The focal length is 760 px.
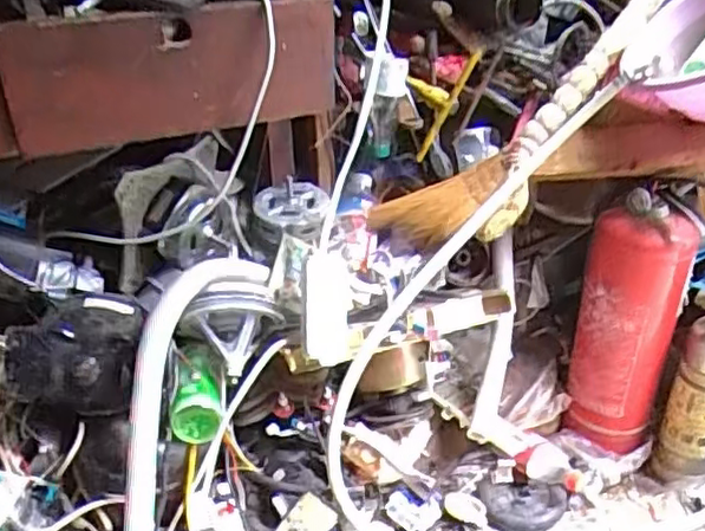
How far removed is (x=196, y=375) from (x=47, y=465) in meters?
0.248

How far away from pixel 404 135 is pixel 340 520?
0.609 meters

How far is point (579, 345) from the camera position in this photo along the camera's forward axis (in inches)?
46.38

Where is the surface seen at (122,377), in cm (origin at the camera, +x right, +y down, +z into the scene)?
(-30.5, 14.9, 101.1)

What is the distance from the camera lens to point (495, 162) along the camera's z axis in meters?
1.178

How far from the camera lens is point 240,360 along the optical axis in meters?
1.042

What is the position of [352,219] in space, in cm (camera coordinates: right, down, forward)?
(0.0, -7.2, 121.4)

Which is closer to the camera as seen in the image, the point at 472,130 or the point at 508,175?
the point at 508,175

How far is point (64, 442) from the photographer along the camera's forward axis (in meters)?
1.076

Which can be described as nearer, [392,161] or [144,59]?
[144,59]

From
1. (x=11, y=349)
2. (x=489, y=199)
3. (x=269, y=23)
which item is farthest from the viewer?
(x=489, y=199)

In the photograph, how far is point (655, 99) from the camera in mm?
1093

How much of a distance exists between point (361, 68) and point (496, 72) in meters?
0.228

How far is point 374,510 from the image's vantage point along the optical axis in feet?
3.636

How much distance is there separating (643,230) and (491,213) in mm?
209

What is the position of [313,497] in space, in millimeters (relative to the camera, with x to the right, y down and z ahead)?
(-54, 320, 1037)

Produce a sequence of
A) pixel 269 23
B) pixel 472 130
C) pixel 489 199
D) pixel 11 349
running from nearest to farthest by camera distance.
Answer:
pixel 269 23, pixel 11 349, pixel 489 199, pixel 472 130

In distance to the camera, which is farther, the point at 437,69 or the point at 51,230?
the point at 437,69

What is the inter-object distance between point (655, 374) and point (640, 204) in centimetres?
27.0

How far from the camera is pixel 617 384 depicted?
115.6 centimetres

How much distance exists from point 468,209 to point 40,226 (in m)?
0.608

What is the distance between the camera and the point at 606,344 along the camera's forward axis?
1.142m

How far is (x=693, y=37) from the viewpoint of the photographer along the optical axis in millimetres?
1205
